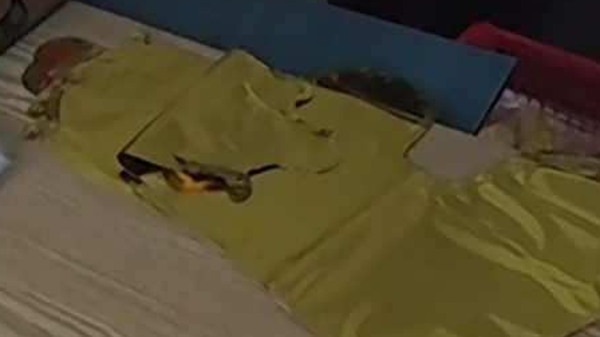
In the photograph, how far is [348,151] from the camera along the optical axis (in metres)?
0.579

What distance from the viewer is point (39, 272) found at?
1.751ft

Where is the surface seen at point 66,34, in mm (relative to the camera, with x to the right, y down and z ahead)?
(-174, -100, 688)

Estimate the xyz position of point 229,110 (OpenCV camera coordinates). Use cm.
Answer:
(-4.6, -3.8, 59.8)

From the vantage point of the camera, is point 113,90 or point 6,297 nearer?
point 6,297

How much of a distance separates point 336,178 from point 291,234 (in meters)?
0.052

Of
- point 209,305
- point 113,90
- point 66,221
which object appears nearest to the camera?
point 209,305

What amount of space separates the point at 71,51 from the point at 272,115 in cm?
17.1

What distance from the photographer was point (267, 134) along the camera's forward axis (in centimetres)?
59.4

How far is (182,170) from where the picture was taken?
1.881 feet

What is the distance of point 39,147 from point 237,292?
18.6 centimetres

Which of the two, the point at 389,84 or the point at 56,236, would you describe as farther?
the point at 389,84

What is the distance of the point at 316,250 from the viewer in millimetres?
525

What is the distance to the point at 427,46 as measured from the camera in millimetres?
685

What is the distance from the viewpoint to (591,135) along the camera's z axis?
110.0 cm

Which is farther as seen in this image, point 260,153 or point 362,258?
point 260,153

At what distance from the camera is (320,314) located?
19.51 inches

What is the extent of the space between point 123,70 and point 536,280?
319mm

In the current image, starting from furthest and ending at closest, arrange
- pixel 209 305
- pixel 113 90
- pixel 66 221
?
pixel 113 90 > pixel 66 221 > pixel 209 305

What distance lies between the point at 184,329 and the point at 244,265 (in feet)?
0.172

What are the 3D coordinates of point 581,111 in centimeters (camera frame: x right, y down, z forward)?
(34.9, -7.0, 110.9)

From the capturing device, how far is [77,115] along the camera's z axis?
0.619 metres

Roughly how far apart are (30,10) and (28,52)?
0.037 meters
